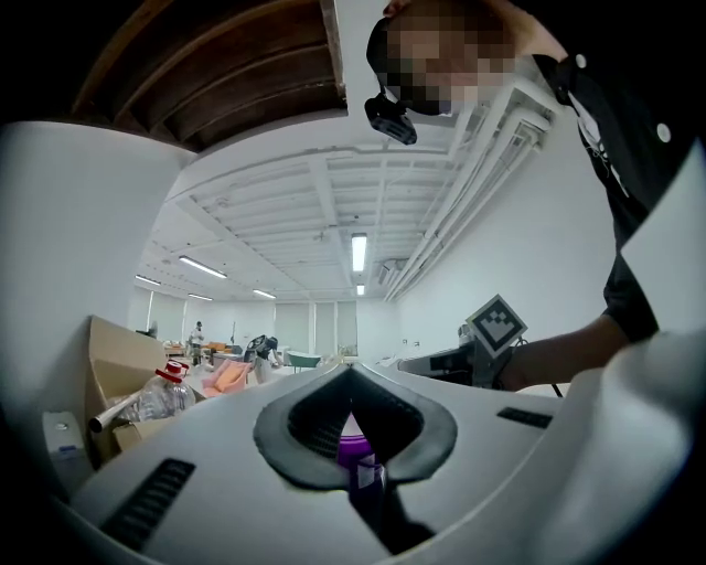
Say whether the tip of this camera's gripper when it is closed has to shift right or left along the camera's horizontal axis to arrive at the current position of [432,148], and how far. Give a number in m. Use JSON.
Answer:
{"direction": "right", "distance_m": 0.619}

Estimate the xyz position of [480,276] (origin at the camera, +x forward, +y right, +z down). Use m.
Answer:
(1.599, 1.467, -0.077)

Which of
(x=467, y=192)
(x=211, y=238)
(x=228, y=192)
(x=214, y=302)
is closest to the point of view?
(x=467, y=192)

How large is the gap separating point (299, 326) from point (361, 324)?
1.927m

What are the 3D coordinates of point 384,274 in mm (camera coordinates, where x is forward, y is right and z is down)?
(3672, 769, -202)

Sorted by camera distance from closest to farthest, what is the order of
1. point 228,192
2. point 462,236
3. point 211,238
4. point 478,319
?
point 478,319, point 228,192, point 462,236, point 211,238

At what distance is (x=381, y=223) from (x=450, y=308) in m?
1.636

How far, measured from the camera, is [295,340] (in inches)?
194.46

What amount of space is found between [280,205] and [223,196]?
0.699m

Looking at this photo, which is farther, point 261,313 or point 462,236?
point 261,313

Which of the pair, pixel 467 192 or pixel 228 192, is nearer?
pixel 467 192

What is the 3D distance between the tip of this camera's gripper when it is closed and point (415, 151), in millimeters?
1322

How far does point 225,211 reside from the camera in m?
1.782

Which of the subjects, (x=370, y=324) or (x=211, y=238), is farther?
(x=370, y=324)

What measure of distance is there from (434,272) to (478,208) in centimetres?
162.4

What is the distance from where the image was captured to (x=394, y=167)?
1359mm

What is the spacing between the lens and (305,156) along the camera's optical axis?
3.304 ft

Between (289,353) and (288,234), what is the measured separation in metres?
4.314

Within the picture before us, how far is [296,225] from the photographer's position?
7.437ft

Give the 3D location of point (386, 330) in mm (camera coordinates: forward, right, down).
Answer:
(4676, 1063, 1373)

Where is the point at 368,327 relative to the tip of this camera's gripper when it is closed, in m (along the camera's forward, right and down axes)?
(4.642, 0.546, 1.230)

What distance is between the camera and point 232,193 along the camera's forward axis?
59.82 inches

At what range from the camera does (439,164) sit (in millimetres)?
1277

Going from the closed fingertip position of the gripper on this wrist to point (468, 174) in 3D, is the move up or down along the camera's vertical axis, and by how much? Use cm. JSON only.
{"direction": "up", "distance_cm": 87.4}

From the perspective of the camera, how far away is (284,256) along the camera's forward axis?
320.3 cm

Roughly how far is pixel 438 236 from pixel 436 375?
6.853 feet

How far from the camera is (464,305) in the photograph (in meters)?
1.924
